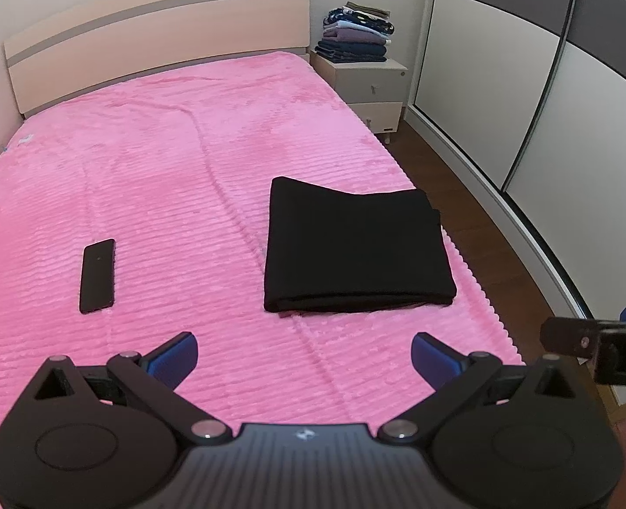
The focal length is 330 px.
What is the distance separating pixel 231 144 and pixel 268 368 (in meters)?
0.597

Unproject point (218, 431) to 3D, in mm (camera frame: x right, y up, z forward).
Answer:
(-20, -37, 60)

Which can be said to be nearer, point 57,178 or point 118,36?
point 57,178

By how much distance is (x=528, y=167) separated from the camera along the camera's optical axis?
3.792 ft

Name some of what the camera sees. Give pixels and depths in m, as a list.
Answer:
- white nightstand [368, 91]: 1.414 m
- black phone [97, 275]: 0.533 m
- pink bedspread [158, 186]: 0.705 m
- black garment [356, 244]: 0.578 m

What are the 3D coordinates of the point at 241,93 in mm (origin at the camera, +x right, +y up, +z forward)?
(-246, 559, 1026)

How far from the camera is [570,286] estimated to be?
1030 mm

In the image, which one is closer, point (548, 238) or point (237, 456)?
point (237, 456)

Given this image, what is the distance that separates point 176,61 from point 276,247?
4.045 feet

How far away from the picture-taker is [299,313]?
1.734 feet

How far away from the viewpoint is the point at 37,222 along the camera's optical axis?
61.3 centimetres

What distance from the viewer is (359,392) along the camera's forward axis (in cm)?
46.2

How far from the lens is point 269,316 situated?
0.528m

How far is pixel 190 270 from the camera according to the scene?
569mm

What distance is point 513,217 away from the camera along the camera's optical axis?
1266 millimetres

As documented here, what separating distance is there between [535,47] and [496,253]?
915 mm

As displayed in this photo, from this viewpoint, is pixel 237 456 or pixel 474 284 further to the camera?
pixel 474 284

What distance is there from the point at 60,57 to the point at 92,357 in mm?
1432
